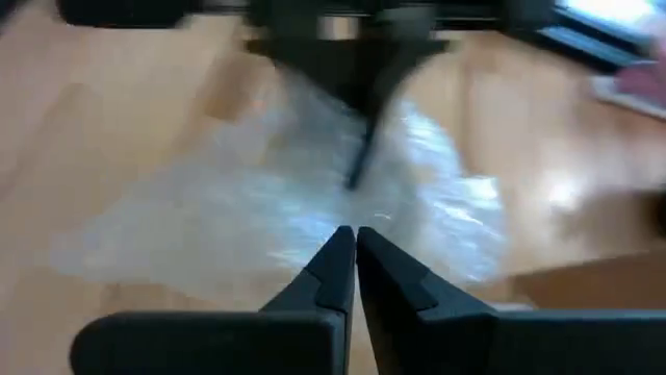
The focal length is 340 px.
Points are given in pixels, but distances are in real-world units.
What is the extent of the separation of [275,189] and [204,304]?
0.082 meters

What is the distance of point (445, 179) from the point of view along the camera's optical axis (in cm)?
26.2

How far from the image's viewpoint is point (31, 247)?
0.180m

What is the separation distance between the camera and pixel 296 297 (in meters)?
0.062

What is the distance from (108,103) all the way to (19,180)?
67 mm

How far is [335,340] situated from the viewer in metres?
0.036

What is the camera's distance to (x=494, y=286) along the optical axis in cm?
24.5

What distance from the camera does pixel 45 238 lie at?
7.20 inches

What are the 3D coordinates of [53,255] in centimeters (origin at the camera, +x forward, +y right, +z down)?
(18.1, -15.2, 3.6)

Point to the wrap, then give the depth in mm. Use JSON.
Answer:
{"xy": [354, 213], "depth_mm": 234}

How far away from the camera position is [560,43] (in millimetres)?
358

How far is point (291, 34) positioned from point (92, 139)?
0.166 m

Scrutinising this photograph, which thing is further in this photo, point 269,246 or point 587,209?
point 587,209

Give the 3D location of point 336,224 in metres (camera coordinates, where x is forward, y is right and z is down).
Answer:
(0.229, 0.002, 0.024)

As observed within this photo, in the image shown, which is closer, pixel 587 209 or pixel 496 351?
pixel 496 351

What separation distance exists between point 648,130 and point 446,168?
0.871 ft

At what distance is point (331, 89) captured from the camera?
0.125m

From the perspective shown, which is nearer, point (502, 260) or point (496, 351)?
point (496, 351)
